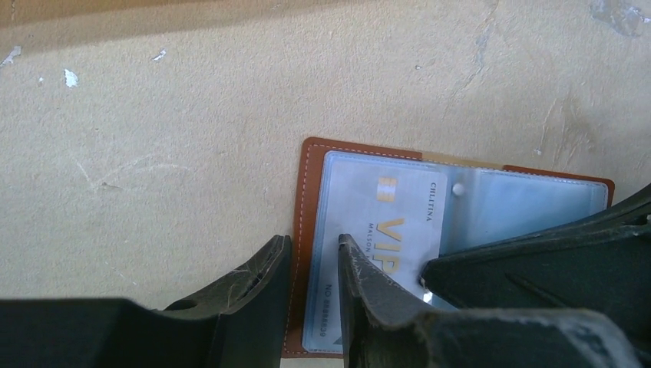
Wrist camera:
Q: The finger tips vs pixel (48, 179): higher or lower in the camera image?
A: lower
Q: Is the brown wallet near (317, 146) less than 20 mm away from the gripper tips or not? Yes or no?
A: no
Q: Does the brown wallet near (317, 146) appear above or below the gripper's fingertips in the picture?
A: above
